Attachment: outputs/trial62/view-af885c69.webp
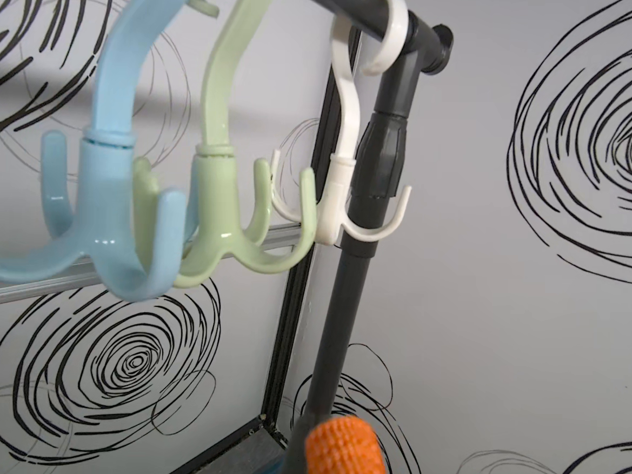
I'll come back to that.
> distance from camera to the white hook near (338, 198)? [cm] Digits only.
21.4
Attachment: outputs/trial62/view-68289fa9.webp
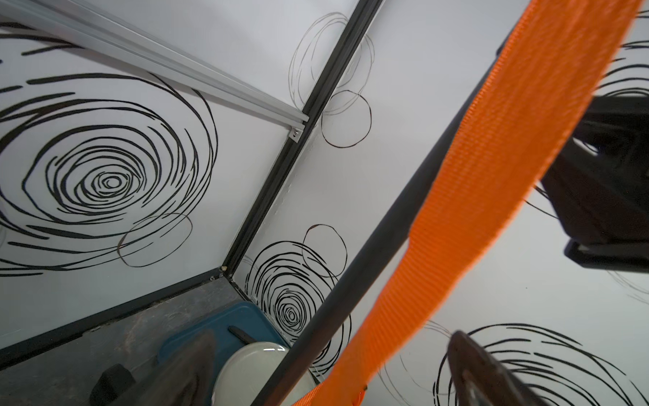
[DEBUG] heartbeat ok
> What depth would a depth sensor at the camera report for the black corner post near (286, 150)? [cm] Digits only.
56.7
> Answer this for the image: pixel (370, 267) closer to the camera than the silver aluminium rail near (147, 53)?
Yes.
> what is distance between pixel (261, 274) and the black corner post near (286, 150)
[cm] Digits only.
31.8
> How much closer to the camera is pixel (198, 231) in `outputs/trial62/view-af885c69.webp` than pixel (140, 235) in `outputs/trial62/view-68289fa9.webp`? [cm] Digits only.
28.2
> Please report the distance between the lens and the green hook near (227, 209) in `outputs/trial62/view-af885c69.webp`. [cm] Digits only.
13.6
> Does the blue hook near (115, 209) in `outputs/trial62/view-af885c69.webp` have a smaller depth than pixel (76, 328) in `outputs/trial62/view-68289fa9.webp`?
Yes.
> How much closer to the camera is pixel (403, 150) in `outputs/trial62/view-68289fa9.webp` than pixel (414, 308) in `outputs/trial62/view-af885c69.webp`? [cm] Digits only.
12.9
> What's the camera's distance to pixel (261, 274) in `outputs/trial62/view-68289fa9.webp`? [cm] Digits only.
65.8
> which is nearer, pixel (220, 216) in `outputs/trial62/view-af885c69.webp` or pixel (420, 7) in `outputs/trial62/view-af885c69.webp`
pixel (220, 216) in `outputs/trial62/view-af885c69.webp`
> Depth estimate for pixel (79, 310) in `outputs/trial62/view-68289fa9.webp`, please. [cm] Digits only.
40.8
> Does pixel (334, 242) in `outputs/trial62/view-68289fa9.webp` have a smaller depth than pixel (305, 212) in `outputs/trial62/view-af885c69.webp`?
No.
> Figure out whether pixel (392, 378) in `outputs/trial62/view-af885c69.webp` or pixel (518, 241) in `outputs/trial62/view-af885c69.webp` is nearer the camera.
pixel (518, 241) in `outputs/trial62/view-af885c69.webp`
